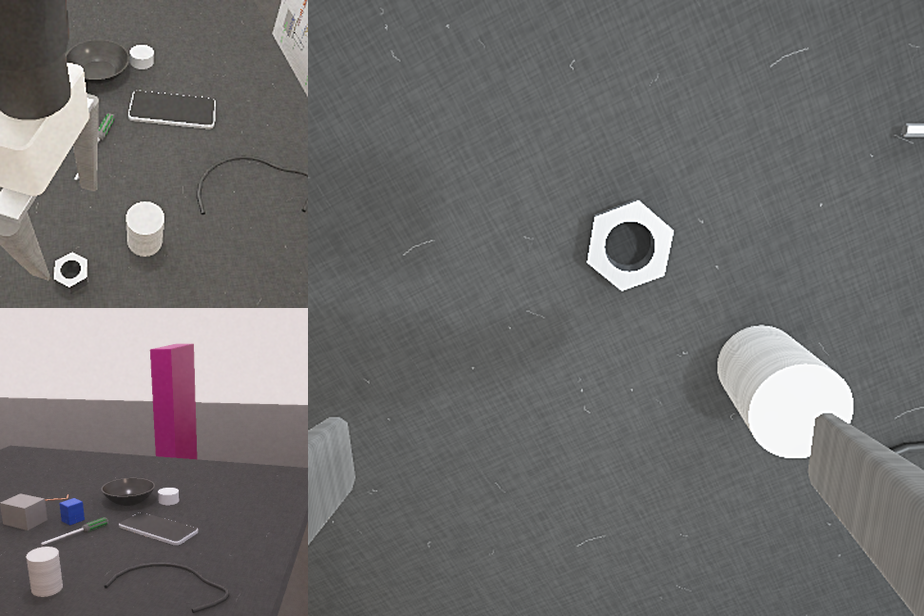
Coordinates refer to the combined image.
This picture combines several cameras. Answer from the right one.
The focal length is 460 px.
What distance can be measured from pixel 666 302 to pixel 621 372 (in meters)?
0.048

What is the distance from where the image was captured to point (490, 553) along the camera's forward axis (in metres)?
0.289

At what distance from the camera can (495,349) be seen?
10.01 inches

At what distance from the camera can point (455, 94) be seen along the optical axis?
220mm

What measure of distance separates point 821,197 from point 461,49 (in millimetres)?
193

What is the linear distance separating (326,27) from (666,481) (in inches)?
11.79

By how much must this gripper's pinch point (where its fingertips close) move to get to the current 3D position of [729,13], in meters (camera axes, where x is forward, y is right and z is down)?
(0.122, 0.059, -0.166)

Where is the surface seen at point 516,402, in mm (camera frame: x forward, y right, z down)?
(263, -58, 55)

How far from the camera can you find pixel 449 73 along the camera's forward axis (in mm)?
217

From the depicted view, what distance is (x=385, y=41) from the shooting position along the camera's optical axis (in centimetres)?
21.3

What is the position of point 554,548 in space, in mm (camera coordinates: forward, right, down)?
(290, -39, 154)

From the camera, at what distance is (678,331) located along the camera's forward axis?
25.5 cm

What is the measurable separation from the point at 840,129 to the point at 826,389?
0.421 feet

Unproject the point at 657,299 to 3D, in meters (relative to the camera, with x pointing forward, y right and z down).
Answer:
(0.250, 0.023, -0.004)

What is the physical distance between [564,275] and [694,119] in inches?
4.00

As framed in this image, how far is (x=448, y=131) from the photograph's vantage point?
0.224m

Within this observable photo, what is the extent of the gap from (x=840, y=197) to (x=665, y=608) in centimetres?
27.6

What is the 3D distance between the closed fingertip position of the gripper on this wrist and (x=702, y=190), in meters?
0.175

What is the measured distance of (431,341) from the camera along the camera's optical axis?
25.2 centimetres

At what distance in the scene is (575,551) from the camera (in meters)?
0.291
